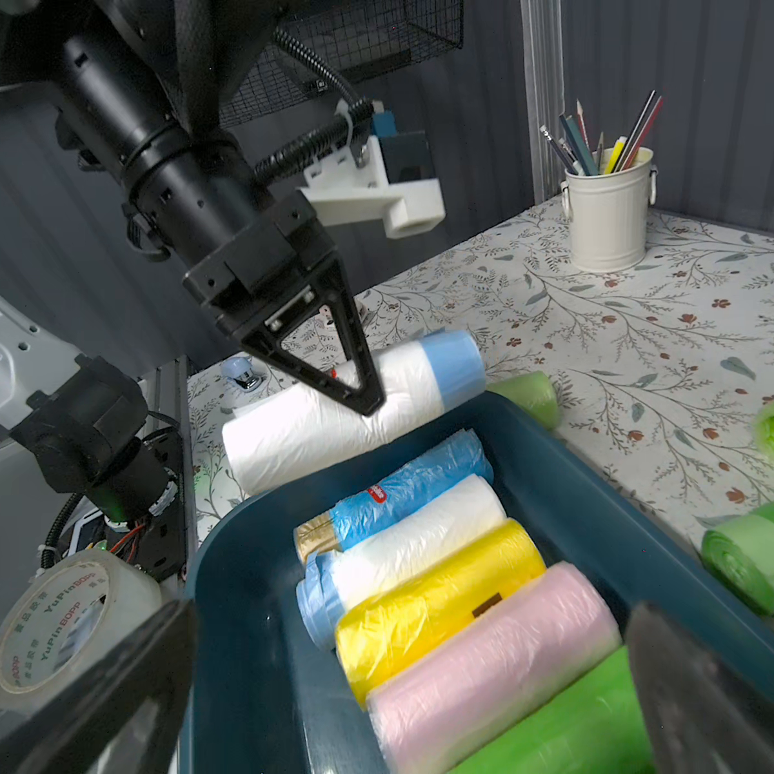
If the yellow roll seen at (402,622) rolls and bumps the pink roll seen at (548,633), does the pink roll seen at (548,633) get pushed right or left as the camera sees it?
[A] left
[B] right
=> [B] right
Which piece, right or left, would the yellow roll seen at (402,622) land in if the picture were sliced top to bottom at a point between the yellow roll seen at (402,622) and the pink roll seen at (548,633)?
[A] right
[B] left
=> [B] left
